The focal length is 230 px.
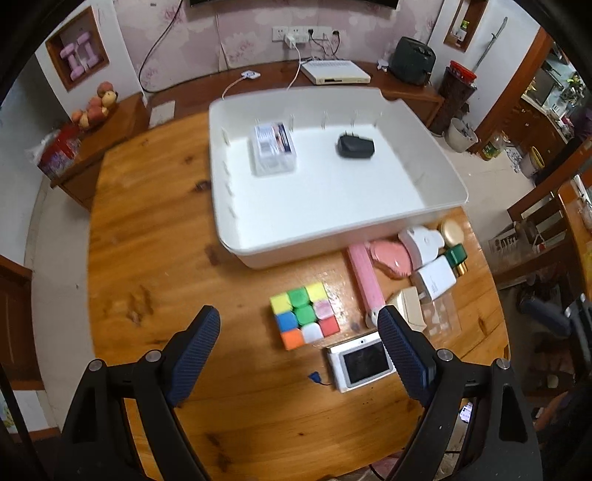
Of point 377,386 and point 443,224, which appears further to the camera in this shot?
point 443,224

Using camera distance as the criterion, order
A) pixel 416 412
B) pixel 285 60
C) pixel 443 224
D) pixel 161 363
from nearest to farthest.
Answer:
pixel 161 363
pixel 416 412
pixel 443 224
pixel 285 60

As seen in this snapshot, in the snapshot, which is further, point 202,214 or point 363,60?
point 363,60

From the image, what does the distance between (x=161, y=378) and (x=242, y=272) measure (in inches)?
8.23

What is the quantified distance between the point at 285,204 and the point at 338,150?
0.450 feet

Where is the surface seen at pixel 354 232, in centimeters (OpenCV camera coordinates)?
(5.8, -1.5, 22.4)

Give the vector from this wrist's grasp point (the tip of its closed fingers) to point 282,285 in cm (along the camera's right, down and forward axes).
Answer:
(-1.7, 1.0, 13.6)

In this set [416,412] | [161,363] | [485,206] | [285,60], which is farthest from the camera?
[485,206]

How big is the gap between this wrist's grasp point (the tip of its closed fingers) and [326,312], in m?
0.086

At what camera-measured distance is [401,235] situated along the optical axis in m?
0.274

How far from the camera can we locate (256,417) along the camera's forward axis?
20.8cm

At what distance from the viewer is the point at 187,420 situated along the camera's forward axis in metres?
0.196

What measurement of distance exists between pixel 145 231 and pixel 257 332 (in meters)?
0.214

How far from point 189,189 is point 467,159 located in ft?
6.186

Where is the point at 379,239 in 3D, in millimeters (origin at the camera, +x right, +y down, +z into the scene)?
(108, -10, 284)

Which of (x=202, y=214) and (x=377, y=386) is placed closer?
(x=377, y=386)

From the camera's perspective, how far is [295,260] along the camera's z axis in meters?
0.278

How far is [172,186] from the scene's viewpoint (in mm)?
306

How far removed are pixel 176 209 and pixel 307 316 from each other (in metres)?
0.234

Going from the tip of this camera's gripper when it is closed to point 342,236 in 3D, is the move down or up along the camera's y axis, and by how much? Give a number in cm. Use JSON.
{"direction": "up", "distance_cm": 4.5}

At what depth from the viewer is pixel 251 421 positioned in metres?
0.206

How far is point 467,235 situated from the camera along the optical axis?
312 millimetres

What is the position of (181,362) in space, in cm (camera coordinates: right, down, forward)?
(-4.3, 4.2, 6.9)

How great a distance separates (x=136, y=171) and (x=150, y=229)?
13.8cm

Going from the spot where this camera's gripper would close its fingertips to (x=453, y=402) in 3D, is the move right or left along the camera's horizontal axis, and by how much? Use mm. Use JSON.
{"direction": "right", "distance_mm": 48}

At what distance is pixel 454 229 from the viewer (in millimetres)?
295

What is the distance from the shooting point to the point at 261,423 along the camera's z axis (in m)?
0.205
